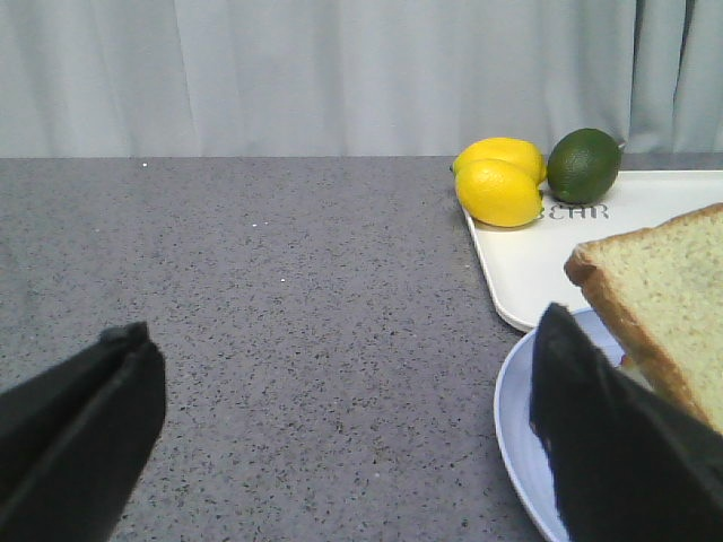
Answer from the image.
- What's the depth of pixel 197,419 in this frame?
- I'd estimate 32.9 centimeters.
- I'm wondering how far pixel 703,32 is from pixel 607,164.
- About 22.6 centimeters.
- Report the depth value at pixel 105,353.
- 8.5 centimeters from the camera.
- From where this photo was taken, how far away is pixel 499,72?
- Its depth is about 64.1 centimeters.
